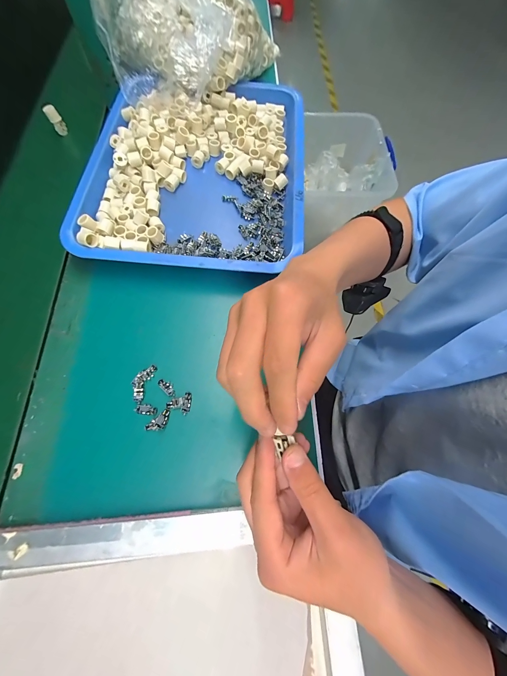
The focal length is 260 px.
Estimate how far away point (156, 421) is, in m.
0.304
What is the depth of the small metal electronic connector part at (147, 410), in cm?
31.5
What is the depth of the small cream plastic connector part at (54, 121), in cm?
47.9
